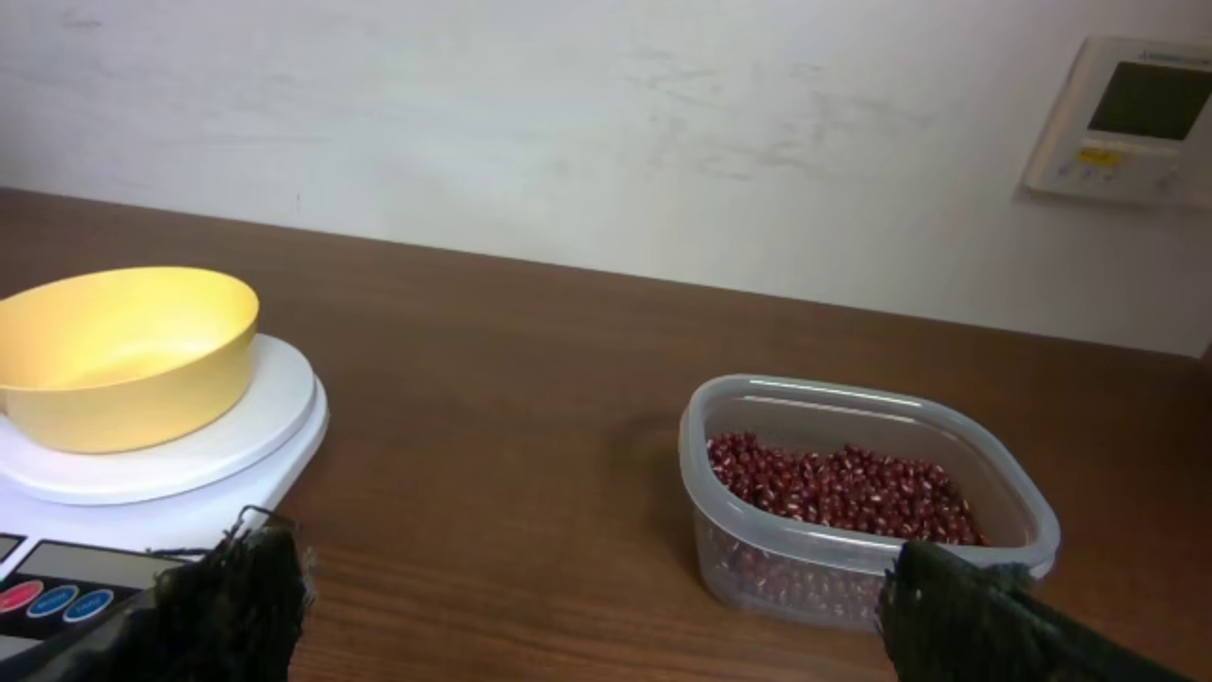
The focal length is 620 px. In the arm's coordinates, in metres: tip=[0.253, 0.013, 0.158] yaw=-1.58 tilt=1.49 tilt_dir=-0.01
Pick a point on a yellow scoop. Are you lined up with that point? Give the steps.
Yellow scoop: at (124, 340)
Spot straight below the gripper: below the image
Offset right in the image: about -0.258 m
Offset up in the image: about 0.228 m
Image right, in the arm's axes = (cos(yaw), sin(yaw)) = (cos(-1.58), sin(-1.58)) = (-0.009, -1.000)
Image up, in the arm's axes = (-sin(yaw), cos(yaw)) = (1.000, -0.009)
Move = offset right * image right + offset up * image up = -0.258 * (-0.009, -1.000) + 0.228 * (1.000, -0.009) = (0.230, 0.256) m
Target = tip + move = (0.253, 0.013) + (0.230, 0.256) = (0.483, 0.269) m
Distance to move = sqrt(0.230^2 + 0.256^2) = 0.344 m
Lined up (within 0.02 m)? 0.344 >= 0.02, so no
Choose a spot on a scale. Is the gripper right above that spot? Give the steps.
Scale: at (95, 508)
Spot straight below the gripper: below the image
Offset right in the image: about -0.213 m
Offset up in the image: about 0.132 m
Image right, in the arm's axes = (cos(yaw), sin(yaw)) = (cos(-1.58), sin(-1.58)) = (-0.009, -1.000)
Image up, in the arm's axes = (-sin(yaw), cos(yaw)) = (1.000, -0.009)
Move = offset right * image right + offset up * image up = -0.213 * (-0.009, -1.000) + 0.132 * (1.000, -0.009) = (0.134, 0.212) m
Target = tip + move = (0.253, 0.013) + (0.134, 0.212) = (0.387, 0.225) m
Distance to move = sqrt(0.134^2 + 0.212^2) = 0.251 m
Lined up (within 0.02 m)? 0.251 >= 0.02, so no
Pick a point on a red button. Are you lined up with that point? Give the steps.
Red button: at (31, 588)
Spot straight below the gripper: below the image
Offset right in the image: about -0.212 m
Offset up in the image: about 0.095 m
Image right, in the arm's axes = (cos(yaw), sin(yaw)) = (cos(-1.58), sin(-1.58)) = (-0.009, -1.000)
Image up, in the arm's axes = (-sin(yaw), cos(yaw)) = (1.000, -0.009)
Move = offset right * image right + offset up * image up = -0.212 * (-0.009, -1.000) + 0.095 * (1.000, -0.009) = (0.097, 0.211) m
Target = tip + move = (0.253, 0.013) + (0.097, 0.211) = (0.350, 0.224) m
Distance to move = sqrt(0.097^2 + 0.211^2) = 0.232 m
Lined up (within 0.02 m)? 0.232 >= 0.02, so no
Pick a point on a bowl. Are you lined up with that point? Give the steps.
Bowl: at (792, 569)
Spot straight below the gripper: below the image
Offset right in the image: about 0.093 m
Offset up in the image: about 0.115 m
Image right, in the arm's axes = (cos(yaw), sin(yaw)) = (cos(-1.58), sin(-1.58)) = (-0.009, -1.000)
Image up, in the arm's axes = (-sin(yaw), cos(yaw)) = (1.000, -0.009)
Move = offset right * image right + offset up * image up = 0.093 * (-0.009, -1.000) + 0.115 * (1.000, -0.009) = (0.114, -0.094) m
Target = tip + move = (0.253, 0.013) + (0.114, -0.094) = (0.367, -0.081) m
Distance to move = sqrt(0.114^2 + (-0.094)^2) = 0.148 m
Lined up (within 0.02 m)? 0.148 >= 0.02, so no
